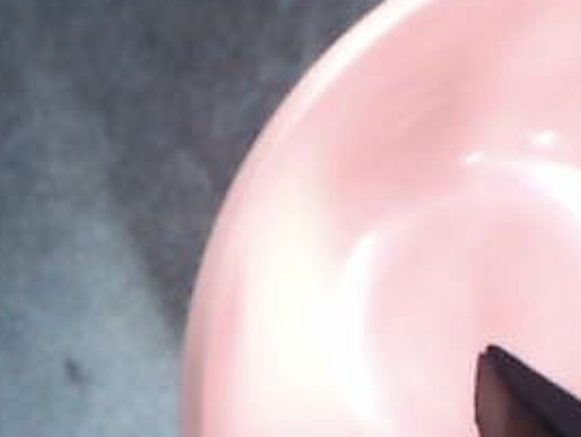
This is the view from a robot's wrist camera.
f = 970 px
> Pixel <463, 130> — depth in centimetres? No need to be exact.
16 cm
> Camera distance of pixel <409, 257> in centimetres? No need to be exact.
17 cm
> What is the true 3D distance from pixel <463, 130> to pixel <409, 257> in centimetres? No need to be exact.
2 cm
> Find the distance between pixel <164, 106> and pixel <558, 237>. I need it in centimetres. No need to be exact.
7 cm
> Depth of pixel <132, 117> from the viewer in centimetres? No need to be exact.
16 cm
> I'd like the distance from the camera to pixel <188, 293>. I need it in centimetres. No need to be exact.
17 cm
> What's the distance to pixel <530, 341> from the camera position in centimetres? No need to be exact.
17 cm
> Tell me how far into the scene pixel <164, 106> sits, measured from the camera. I need it in centimetres. No need to be exact.
16 cm
